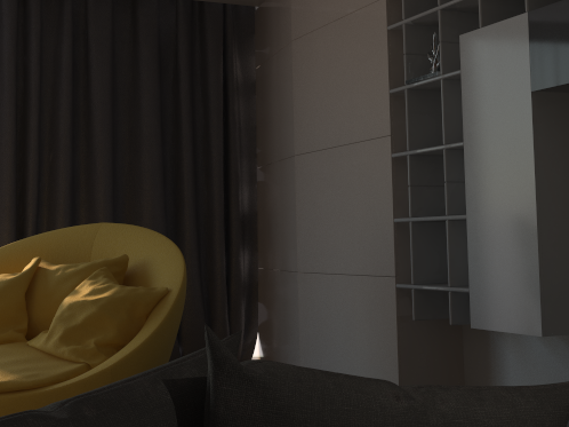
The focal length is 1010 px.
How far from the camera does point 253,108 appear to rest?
277 inches

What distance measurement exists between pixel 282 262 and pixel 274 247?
8.9 inches

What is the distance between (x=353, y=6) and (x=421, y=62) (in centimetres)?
65

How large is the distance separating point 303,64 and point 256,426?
16.3 feet

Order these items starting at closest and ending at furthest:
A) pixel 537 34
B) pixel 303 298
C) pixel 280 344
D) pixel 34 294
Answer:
pixel 537 34 < pixel 34 294 < pixel 303 298 < pixel 280 344

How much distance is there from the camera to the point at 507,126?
4.08 metres

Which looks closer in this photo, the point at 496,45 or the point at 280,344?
the point at 496,45

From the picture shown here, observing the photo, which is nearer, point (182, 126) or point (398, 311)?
point (398, 311)

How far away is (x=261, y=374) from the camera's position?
3.44 feet

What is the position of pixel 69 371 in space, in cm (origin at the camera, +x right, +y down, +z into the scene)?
(-86, 63, 411)

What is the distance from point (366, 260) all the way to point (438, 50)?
119 cm

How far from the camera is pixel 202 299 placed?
6.89 metres

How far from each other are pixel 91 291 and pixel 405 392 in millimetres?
3478

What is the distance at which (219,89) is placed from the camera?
269 inches

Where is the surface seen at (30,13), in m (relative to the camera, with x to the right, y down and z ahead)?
(-1.59, -1.25, 6.28)

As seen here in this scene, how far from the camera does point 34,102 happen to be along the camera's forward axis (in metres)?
6.27

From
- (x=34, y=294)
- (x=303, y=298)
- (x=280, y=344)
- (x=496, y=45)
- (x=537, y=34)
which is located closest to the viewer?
(x=537, y=34)

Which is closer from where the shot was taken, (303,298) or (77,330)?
(77,330)

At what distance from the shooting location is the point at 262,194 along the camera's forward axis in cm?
690

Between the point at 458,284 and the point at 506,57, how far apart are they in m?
1.06

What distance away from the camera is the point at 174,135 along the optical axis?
22.4 feet

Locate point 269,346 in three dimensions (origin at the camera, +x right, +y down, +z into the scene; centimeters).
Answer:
(-10, 88, 678)

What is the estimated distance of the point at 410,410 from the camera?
1.09 metres
